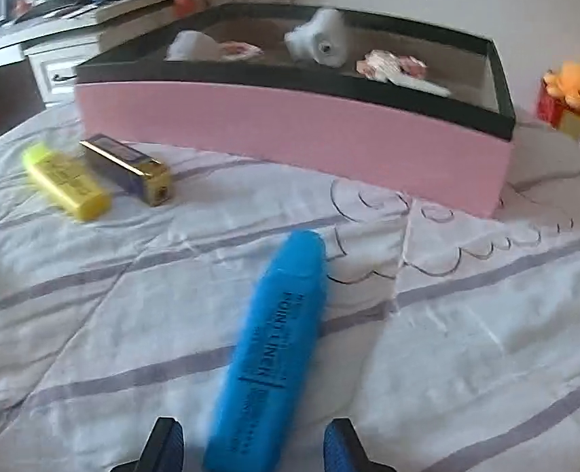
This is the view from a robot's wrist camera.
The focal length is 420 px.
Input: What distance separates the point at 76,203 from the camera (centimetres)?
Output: Depth: 19.7 cm.
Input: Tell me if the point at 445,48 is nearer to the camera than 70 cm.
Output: Yes
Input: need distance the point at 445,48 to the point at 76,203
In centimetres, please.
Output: Looks like 34.8 cm.
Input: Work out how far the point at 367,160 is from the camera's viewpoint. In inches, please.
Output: Close to 8.6 in.
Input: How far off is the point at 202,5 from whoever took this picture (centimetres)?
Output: That's 126.1 cm.
